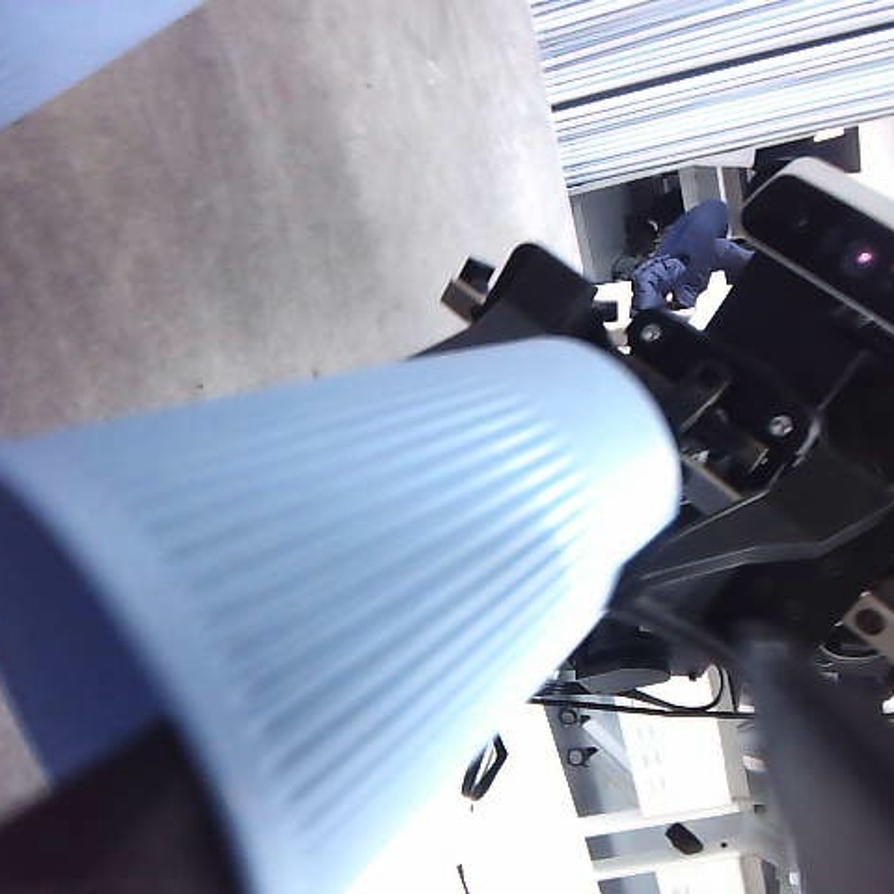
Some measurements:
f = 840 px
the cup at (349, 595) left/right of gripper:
left
